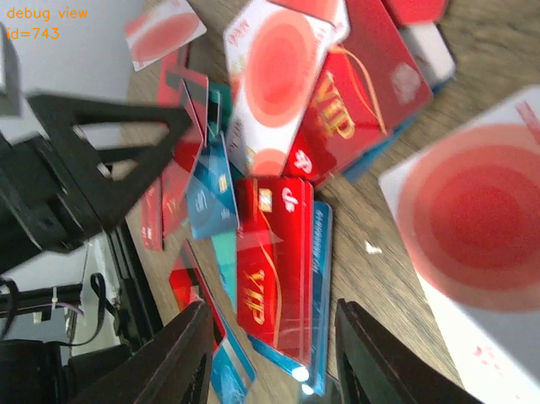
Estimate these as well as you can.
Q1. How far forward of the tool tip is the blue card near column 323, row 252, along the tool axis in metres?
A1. 0.049 meters or so.

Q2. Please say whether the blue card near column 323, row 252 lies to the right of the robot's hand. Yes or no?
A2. yes

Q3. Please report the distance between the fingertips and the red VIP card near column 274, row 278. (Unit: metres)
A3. That's about 0.071 meters.

